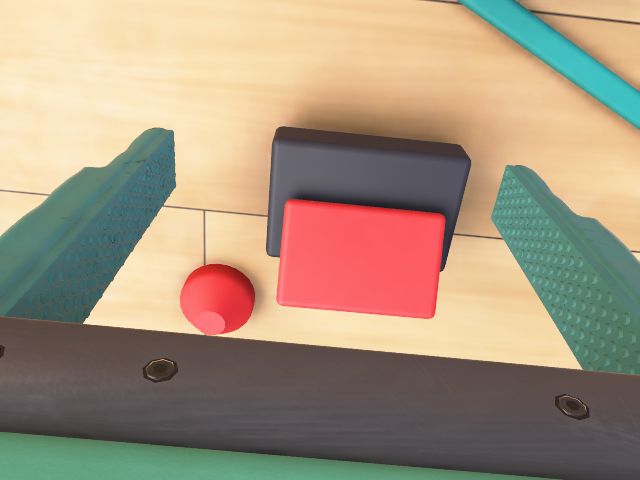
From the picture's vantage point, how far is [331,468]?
0.061 m

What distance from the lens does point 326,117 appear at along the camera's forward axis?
0.312m

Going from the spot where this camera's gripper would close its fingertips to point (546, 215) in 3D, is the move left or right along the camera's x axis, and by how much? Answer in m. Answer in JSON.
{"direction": "right", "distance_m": 0.065}

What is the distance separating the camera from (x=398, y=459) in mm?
64

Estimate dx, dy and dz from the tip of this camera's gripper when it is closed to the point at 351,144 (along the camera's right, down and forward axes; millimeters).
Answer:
(10, -26, 74)

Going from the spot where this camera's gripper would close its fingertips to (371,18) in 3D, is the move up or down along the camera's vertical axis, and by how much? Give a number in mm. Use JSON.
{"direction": "up", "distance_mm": 96}

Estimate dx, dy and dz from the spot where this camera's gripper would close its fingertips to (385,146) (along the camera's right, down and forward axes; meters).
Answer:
(0.029, -0.026, 0.077)

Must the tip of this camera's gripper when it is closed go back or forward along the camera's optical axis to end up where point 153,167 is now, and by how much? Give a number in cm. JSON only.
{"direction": "back", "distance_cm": 3.2}

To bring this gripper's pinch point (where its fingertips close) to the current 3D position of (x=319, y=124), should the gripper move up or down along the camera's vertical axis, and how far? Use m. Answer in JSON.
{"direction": "up", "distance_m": 0.044}

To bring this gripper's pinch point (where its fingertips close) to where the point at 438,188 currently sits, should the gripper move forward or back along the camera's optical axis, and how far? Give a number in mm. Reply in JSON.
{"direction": "forward", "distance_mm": 82}

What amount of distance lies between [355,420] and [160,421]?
0.025 metres

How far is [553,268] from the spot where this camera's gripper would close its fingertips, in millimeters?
88

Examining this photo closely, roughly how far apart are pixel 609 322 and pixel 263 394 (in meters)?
0.096

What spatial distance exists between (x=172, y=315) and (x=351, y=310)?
16.2 cm

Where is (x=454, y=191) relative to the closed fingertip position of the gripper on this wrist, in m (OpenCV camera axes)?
(0.068, -0.001, 0.083)

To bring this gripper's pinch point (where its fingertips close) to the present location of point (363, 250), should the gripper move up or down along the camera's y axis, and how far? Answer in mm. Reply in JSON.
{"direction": "down", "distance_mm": 31}

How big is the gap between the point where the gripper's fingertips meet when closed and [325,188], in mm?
83

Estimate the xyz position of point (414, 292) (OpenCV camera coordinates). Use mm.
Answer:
(52, 29, 288)

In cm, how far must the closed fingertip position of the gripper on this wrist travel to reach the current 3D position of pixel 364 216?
8.1

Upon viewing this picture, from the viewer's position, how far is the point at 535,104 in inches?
12.08
